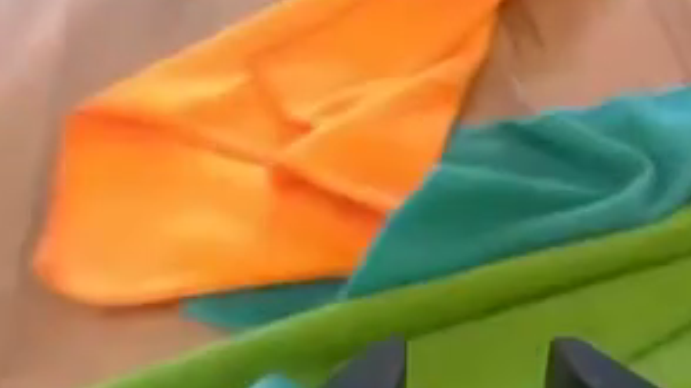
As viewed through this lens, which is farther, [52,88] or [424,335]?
[52,88]

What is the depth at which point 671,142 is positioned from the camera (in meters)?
0.38

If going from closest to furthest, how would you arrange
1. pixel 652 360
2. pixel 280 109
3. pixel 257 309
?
pixel 652 360 → pixel 257 309 → pixel 280 109

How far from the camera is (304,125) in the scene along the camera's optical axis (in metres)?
0.43

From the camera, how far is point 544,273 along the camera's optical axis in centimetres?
34.6

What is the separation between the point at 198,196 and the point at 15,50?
0.620 feet

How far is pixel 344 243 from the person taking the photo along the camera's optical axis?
0.38 m

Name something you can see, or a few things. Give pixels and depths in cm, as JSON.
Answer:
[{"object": "green towel", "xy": [473, 323], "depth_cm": 34.4}]

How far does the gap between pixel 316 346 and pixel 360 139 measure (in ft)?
0.36

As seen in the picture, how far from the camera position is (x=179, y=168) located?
1.398 feet

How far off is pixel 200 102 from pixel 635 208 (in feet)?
0.81

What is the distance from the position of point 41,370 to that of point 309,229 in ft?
0.47

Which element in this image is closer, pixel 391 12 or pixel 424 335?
pixel 424 335

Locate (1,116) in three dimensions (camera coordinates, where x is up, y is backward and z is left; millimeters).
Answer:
(45, -476, 204)

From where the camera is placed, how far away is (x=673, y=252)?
1.152ft

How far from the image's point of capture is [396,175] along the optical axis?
384 millimetres

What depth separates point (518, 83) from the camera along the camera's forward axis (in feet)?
1.48

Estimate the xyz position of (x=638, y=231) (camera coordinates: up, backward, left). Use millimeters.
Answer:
(-18, -353, -141)
